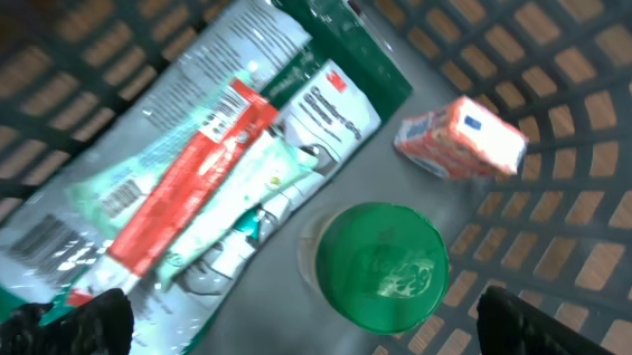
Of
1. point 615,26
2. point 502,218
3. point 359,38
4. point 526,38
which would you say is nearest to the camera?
point 615,26

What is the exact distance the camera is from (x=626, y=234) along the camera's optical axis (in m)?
0.175

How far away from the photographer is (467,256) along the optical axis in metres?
0.247

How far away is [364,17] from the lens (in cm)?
27.1

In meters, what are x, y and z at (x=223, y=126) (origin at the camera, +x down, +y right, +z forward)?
(-0.030, -0.055, 0.212)

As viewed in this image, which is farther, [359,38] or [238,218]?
[359,38]

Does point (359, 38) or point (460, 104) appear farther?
point (359, 38)

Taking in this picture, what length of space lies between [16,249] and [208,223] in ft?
0.354

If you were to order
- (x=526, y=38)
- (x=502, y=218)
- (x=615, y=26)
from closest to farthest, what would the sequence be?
(x=615, y=26) < (x=526, y=38) < (x=502, y=218)

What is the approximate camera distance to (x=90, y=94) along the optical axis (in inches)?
7.43

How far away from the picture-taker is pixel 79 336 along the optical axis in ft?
0.229

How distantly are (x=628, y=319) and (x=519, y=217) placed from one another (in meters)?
0.091

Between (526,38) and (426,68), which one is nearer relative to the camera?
(526,38)

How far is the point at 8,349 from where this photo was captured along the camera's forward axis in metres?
0.062

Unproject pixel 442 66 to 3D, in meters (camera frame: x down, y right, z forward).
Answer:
(-0.083, 0.094, 0.272)

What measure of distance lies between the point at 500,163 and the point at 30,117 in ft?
0.812

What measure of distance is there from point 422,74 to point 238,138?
15.6cm

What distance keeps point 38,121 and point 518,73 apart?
275 mm

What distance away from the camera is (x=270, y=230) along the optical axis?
0.235 meters

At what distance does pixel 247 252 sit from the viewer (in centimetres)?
23.0

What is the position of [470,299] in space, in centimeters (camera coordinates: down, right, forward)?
(7.4, 9.3, 21.9)

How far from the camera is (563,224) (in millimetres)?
206

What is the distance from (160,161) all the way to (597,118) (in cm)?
25.2
